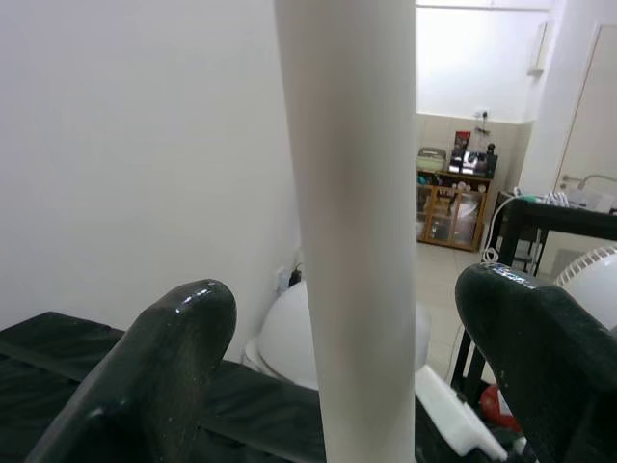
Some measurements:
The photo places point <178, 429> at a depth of 67 mm.
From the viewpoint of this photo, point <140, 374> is 60 mm away.
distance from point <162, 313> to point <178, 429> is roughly 21 mm
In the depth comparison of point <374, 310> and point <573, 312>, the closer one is point <573, 312>.
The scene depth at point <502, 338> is 85 mm.
